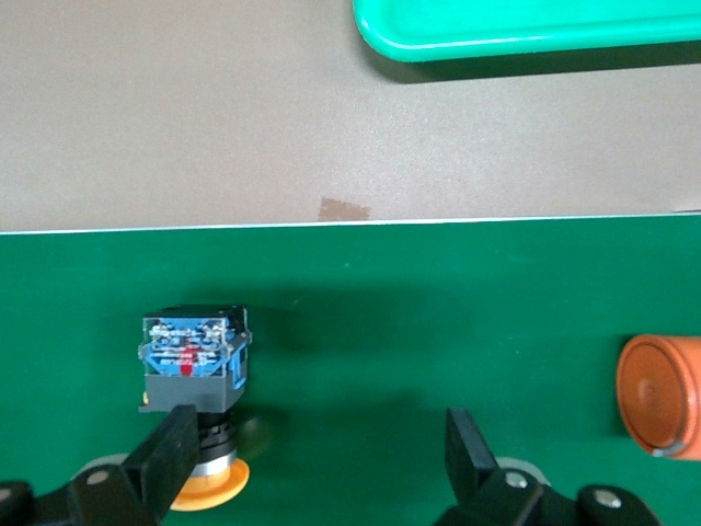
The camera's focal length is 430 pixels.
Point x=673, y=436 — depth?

about 149 millimeters

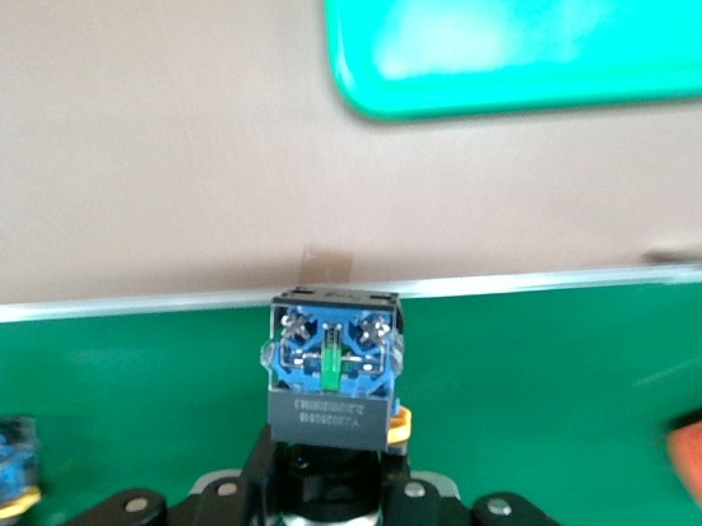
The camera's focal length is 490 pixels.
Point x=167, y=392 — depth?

about 226 millimeters

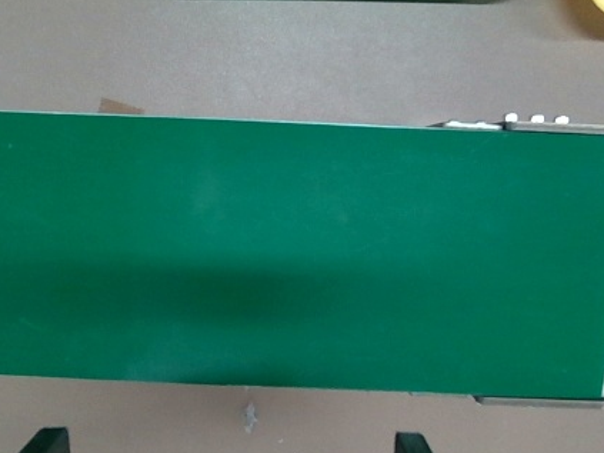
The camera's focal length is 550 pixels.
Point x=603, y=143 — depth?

about 306 millimeters

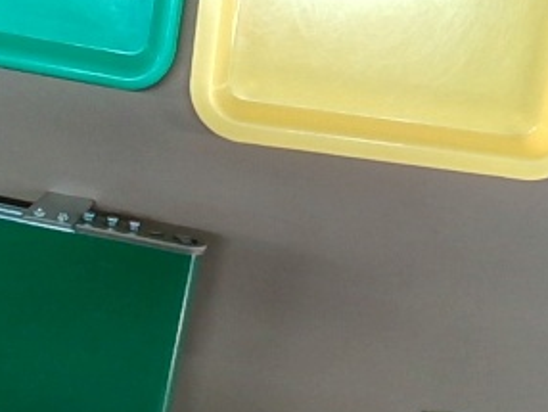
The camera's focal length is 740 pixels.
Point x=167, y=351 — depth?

about 479 millimeters

